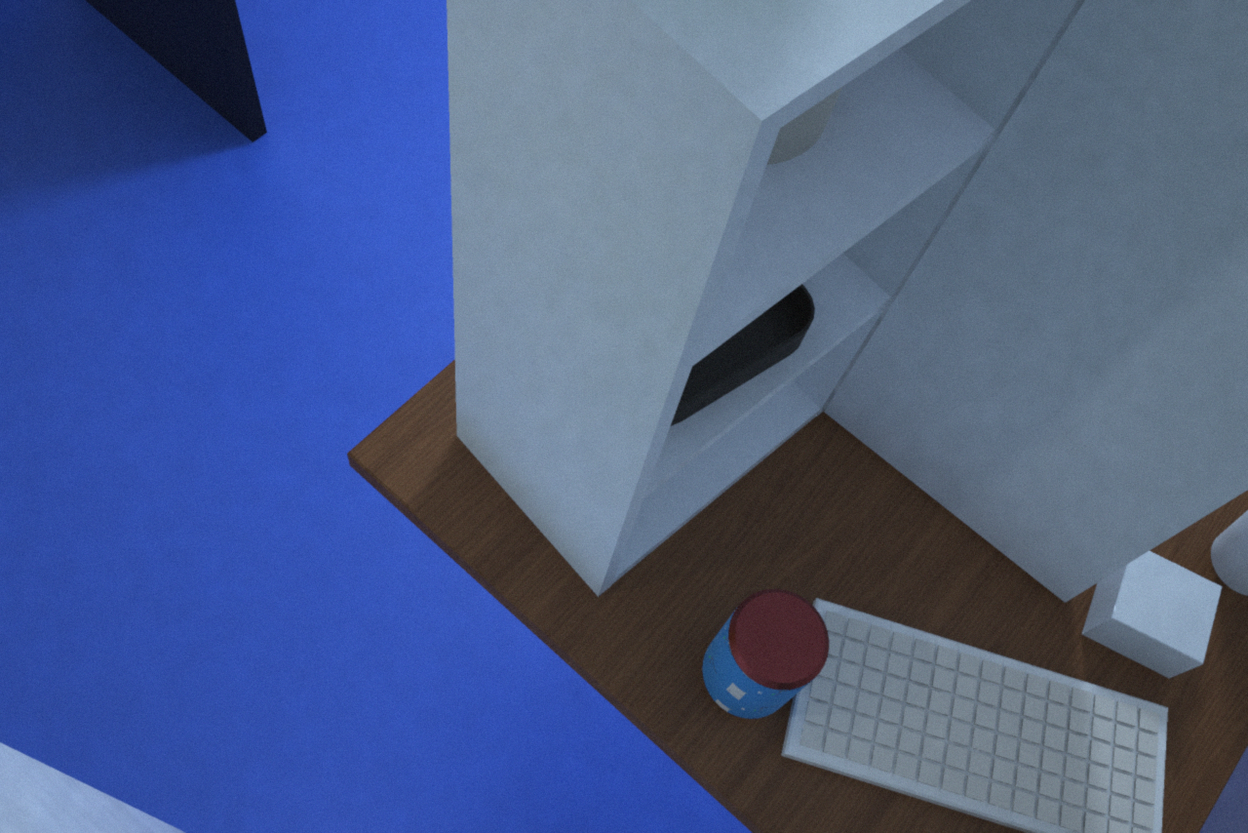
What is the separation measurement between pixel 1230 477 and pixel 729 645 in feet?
1.154

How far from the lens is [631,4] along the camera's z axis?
16.63 inches

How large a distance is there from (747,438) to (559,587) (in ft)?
0.692

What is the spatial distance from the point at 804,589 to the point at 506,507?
25.9cm

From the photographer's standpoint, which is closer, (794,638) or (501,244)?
(501,244)

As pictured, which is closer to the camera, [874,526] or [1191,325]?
[1191,325]

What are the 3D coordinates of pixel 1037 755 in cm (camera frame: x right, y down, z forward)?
(32.6, 26.7, 88.5)

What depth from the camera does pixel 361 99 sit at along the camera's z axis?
7.482ft

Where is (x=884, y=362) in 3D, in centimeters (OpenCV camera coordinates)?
(21.0, -4.4, 90.5)

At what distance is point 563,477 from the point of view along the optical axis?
80.8 centimetres

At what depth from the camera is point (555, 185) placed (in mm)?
555

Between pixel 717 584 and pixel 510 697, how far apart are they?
94.8 cm

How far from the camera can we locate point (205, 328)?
201.2cm

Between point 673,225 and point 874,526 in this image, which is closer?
point 673,225

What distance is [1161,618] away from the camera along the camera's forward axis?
913mm

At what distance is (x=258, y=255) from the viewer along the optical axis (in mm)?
2092

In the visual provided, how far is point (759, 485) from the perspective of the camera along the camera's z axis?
3.208 feet
